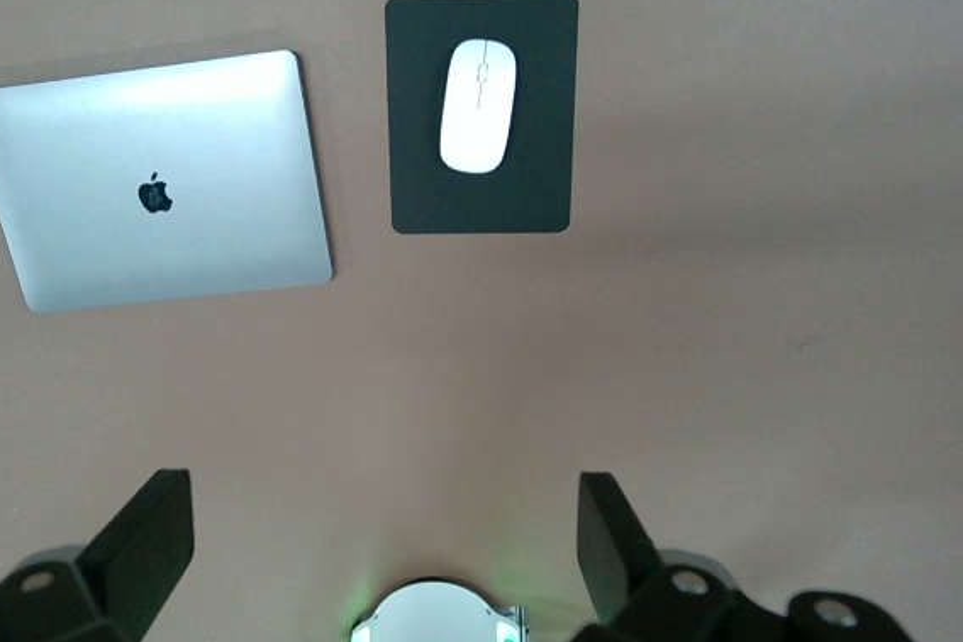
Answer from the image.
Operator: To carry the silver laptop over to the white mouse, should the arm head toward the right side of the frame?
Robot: Yes
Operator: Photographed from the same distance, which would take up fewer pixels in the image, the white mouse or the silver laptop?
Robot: The white mouse
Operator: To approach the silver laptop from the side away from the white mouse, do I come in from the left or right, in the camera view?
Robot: Left
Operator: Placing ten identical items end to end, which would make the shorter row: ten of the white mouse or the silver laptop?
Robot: The white mouse
